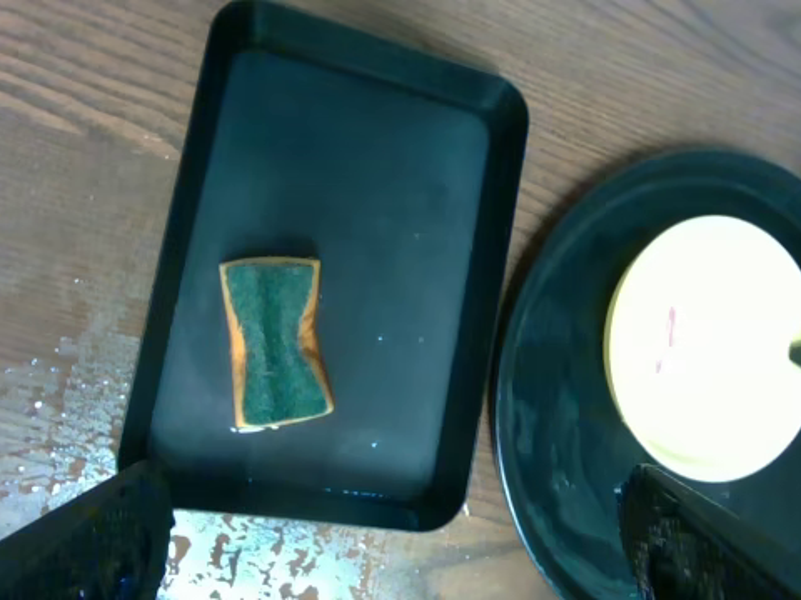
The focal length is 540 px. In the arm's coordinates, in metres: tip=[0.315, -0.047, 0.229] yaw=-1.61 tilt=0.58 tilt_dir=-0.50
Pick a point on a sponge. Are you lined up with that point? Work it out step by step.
Sponge: at (282, 397)
Where the gripper would land: (286, 384)
Error right in the image: about -0.002 m
Error up in the image: about -0.008 m
Image right, in the arm's axes = (cos(yaw), sin(yaw)) = (cos(-1.61), sin(-1.61)) = (-0.039, -0.999)
Image up, in the arm's axes = (-sin(yaw), cos(yaw)) = (0.999, -0.039)
Move = error right * image right + error up * image up = -0.002 * (-0.039, -0.999) + (-0.008) * (0.999, -0.039) = (-0.008, 0.002) m
New position = tip + move = (0.315, -0.047) + (-0.008, 0.002) = (0.307, -0.045) m
Length of the move = sqrt((-0.008)^2 + 0.002^2) = 0.008 m
Lined up (within 0.02 m)? 0.008 < 0.02, so yes
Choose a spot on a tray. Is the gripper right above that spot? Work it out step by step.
Tray: at (356, 140)
Where the gripper would land: (286, 384)
Error right in the image: about 0.042 m
Error up in the image: about 0.147 m
Image right, in the arm's axes = (cos(yaw), sin(yaw)) = (cos(-1.61), sin(-1.61)) = (-0.039, -0.999)
Image up, in the arm's axes = (-sin(yaw), cos(yaw)) = (0.999, -0.039)
Move = error right * image right + error up * image up = 0.042 * (-0.039, -0.999) + 0.147 * (0.999, -0.039) = (0.145, -0.048) m
New position = tip + move = (0.315, -0.047) + (0.145, -0.048) = (0.460, -0.095) m
Length of the move = sqrt(0.145^2 + (-0.048)^2) = 0.153 m
Lined up (within 0.02 m)? 0.153 >= 0.02, so no
